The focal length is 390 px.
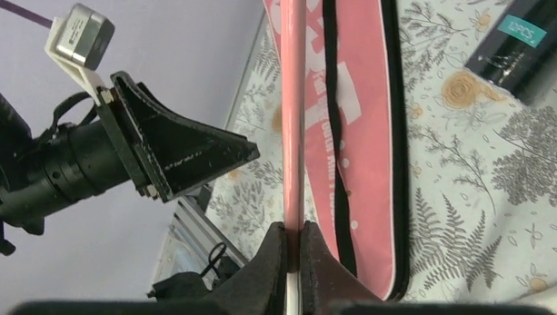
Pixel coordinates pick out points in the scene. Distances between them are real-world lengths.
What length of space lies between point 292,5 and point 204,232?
66.5 cm

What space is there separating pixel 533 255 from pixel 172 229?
67.8cm

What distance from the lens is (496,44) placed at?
0.312m

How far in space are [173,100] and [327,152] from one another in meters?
0.359

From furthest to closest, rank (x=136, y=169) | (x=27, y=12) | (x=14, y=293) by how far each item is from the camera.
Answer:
(x=14, y=293) → (x=27, y=12) → (x=136, y=169)

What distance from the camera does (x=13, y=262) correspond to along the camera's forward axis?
26.87 inches

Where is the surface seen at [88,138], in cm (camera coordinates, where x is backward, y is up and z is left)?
(-31.1, 1.4, 14.6)

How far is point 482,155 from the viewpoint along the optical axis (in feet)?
1.212

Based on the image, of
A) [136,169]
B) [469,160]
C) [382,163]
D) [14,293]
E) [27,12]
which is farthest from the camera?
[14,293]

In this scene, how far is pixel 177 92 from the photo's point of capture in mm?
740

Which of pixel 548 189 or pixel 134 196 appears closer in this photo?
pixel 548 189

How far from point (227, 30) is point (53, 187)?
518 millimetres

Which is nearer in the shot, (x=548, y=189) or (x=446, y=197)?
(x=548, y=189)

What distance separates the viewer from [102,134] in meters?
0.312

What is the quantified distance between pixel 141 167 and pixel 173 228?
21.62 inches

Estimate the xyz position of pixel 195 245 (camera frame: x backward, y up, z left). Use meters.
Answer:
(-0.748, -0.169, 0.157)

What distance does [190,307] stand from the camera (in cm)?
3.4

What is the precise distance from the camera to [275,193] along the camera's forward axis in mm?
594

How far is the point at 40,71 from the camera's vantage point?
608 mm

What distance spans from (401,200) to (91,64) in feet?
1.036

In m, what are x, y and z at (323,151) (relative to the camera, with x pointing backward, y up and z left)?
(-0.514, 0.008, -0.060)

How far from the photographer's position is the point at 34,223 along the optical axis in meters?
0.331

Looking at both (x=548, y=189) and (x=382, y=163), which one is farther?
(x=382, y=163)
